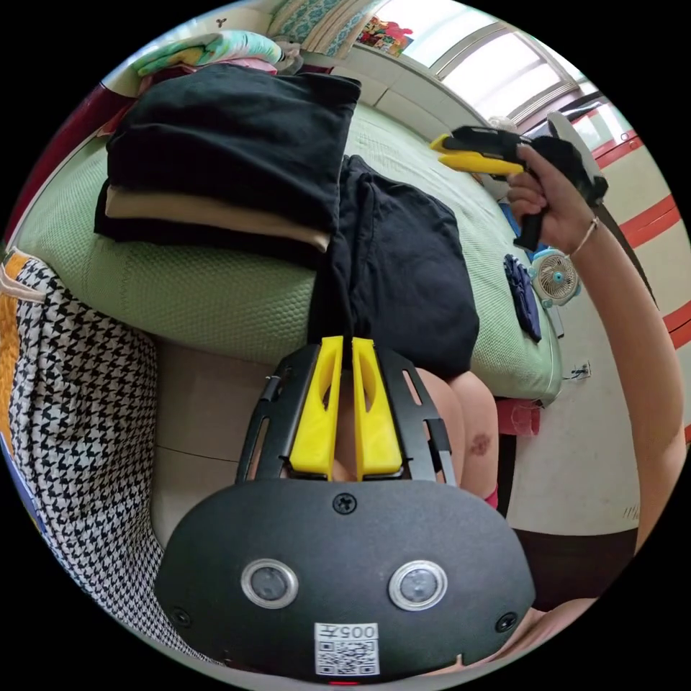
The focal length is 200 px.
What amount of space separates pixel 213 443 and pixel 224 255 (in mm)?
693

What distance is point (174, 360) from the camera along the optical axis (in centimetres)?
59.7

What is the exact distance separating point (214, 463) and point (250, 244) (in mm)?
767

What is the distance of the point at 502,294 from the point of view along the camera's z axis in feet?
1.86

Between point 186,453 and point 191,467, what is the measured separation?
0.06m

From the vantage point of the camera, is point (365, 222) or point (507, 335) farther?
point (507, 335)

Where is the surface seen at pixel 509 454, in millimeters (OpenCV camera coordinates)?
(1377, 902, 1266)

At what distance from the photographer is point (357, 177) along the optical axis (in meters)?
0.34

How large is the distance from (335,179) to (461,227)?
0.55m

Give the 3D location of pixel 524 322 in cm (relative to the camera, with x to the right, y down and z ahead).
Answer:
(64.4, -10.0, 57.6)

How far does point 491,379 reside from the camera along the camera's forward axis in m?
0.50

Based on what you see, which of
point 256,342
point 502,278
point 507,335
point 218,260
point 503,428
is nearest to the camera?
point 218,260

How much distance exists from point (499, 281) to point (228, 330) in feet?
2.65

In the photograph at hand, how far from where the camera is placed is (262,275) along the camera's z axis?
0.25 metres

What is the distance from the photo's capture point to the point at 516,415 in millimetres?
1063

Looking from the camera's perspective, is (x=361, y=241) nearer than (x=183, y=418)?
Yes

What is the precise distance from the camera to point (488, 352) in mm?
449

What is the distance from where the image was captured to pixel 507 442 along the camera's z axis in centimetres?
132.0

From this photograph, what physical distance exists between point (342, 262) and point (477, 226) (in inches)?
30.10

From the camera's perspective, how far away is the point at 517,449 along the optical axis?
1.22 meters

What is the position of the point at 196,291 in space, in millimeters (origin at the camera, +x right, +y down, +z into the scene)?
(-203, -77, 217)

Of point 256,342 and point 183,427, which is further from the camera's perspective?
point 183,427

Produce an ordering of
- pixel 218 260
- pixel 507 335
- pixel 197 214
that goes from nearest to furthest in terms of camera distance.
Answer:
pixel 197 214
pixel 218 260
pixel 507 335
